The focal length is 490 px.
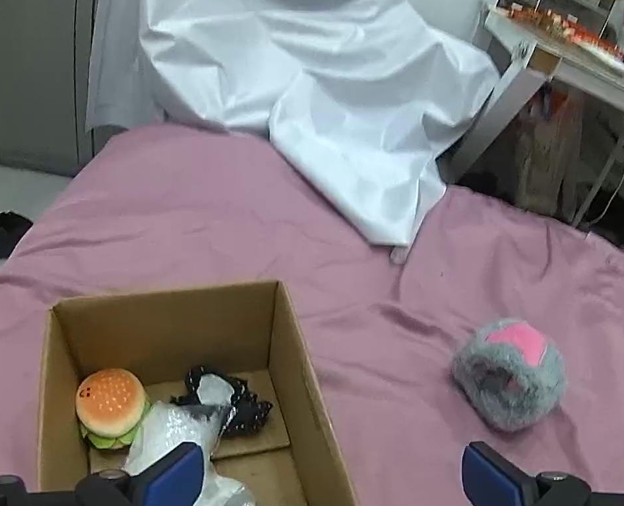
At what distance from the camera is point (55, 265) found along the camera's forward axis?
0.411m

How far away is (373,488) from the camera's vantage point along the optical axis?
30.1cm

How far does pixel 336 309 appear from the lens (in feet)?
1.404

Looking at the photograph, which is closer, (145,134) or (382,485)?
(382,485)

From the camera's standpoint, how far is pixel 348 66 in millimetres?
725

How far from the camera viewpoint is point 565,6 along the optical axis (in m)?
0.745

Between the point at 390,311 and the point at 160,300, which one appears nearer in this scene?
the point at 160,300

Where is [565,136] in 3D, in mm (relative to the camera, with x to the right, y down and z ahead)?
(498, -250, 873)

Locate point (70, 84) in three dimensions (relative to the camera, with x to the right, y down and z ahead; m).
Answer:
(-0.646, -0.478, 1.159)

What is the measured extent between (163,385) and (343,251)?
9.19 inches

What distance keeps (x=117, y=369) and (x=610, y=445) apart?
41.5 cm

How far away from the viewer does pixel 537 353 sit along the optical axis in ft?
1.096

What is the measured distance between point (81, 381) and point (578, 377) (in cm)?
43.3

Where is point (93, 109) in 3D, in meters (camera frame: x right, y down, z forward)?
(-0.374, -0.261, 0.769)

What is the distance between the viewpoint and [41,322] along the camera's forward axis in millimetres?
363

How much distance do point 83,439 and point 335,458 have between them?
0.176 meters

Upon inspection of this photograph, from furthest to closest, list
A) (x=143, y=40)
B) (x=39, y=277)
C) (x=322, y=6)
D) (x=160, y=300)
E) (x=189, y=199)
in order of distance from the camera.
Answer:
(x=322, y=6), (x=143, y=40), (x=189, y=199), (x=39, y=277), (x=160, y=300)

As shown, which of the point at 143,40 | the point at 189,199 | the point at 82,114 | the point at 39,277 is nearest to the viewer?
the point at 39,277

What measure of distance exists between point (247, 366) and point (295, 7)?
0.665 meters

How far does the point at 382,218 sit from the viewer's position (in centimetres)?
52.1

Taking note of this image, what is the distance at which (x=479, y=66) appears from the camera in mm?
689

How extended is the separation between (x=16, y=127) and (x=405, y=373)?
139.1 centimetres

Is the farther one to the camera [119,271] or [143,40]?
[143,40]
